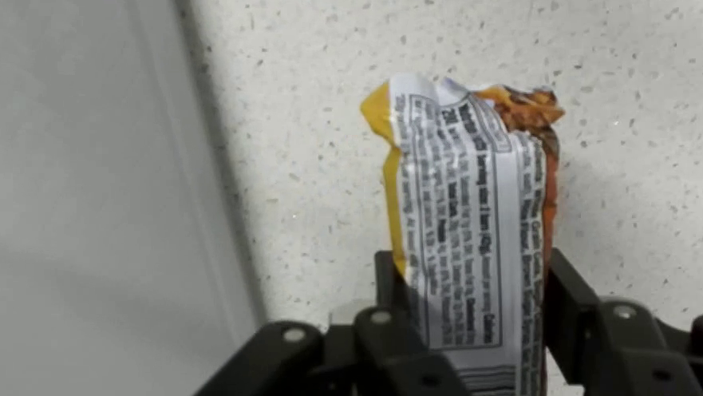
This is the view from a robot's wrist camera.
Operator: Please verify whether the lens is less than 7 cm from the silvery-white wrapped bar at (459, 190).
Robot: No
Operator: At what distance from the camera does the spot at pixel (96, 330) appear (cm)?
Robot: The depth of the spot at pixel (96, 330) is 25.6 cm.
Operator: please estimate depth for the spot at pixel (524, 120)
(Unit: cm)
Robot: In camera coordinates, the spot at pixel (524, 120) has a depth of 14.2 cm.
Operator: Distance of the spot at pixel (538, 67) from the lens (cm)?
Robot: From where the picture was taken, the spot at pixel (538, 67) is about 22.1 cm away.
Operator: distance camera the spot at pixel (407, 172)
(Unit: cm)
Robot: The spot at pixel (407, 172) lies at roughly 13.6 cm from the camera.
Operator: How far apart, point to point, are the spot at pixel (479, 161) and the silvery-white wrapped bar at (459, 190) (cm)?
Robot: Straight-line distance, the spot at pixel (479, 161) to the silvery-white wrapped bar at (459, 190): 0.8 cm.
